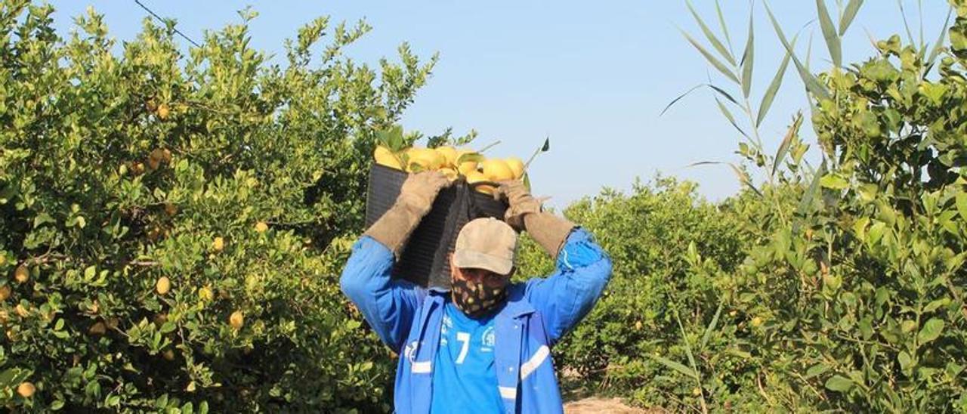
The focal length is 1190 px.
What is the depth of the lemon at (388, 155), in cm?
330.7
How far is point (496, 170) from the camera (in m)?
3.16
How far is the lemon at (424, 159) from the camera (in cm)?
317.6
